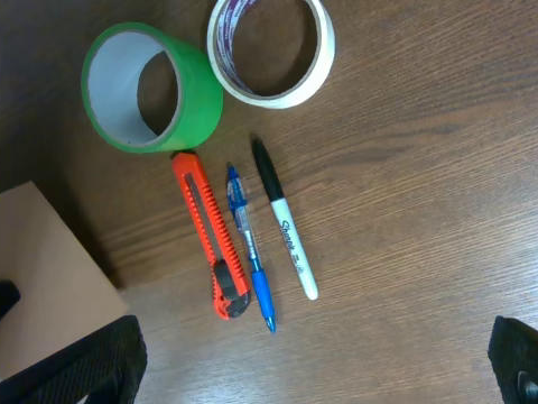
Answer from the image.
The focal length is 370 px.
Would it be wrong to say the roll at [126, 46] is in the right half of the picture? yes
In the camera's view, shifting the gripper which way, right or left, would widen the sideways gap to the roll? right
